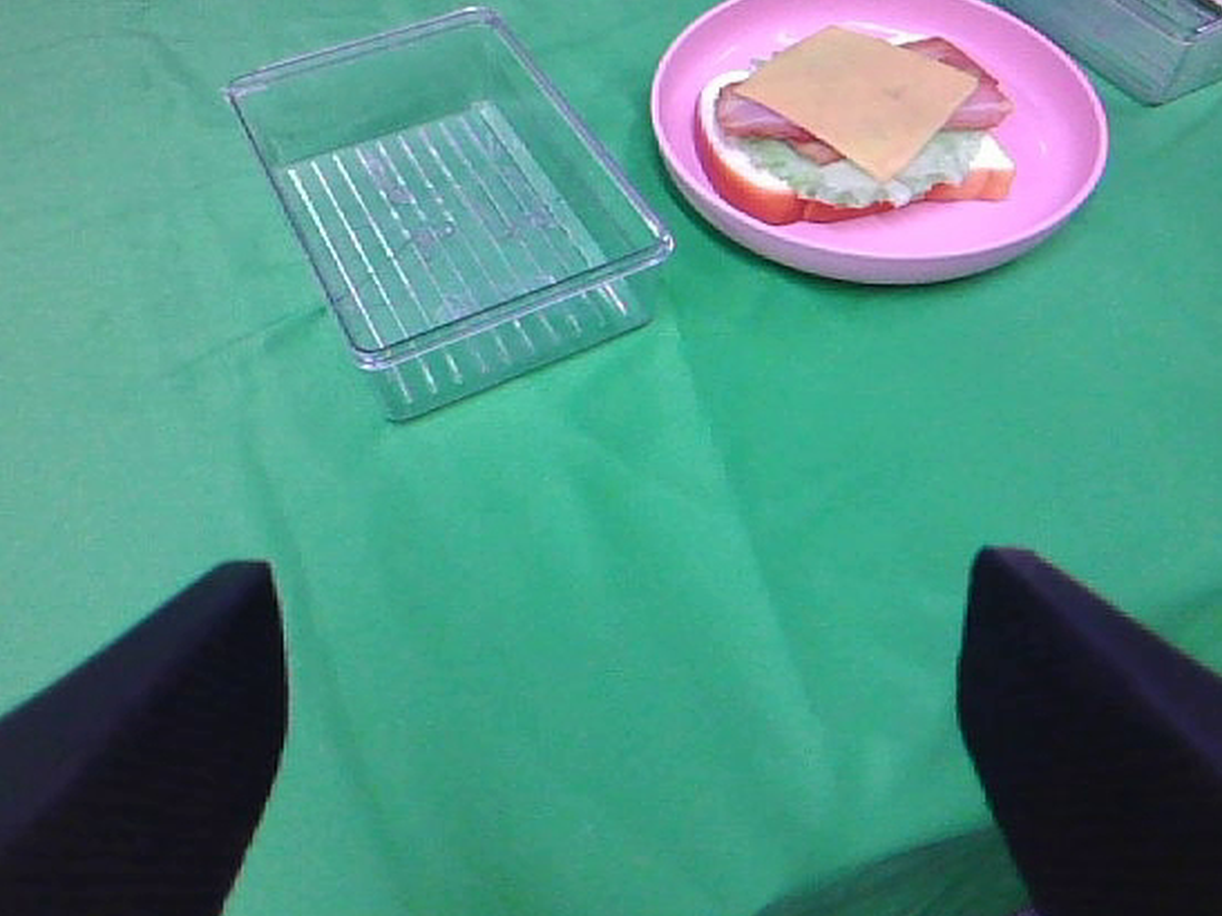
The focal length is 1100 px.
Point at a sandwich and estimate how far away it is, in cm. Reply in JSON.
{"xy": [854, 123], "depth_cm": 49.8}
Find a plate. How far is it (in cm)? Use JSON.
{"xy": [1053, 135], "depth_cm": 53.3}
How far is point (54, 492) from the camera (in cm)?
41.9
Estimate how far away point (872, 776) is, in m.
0.350
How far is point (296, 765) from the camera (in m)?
0.352
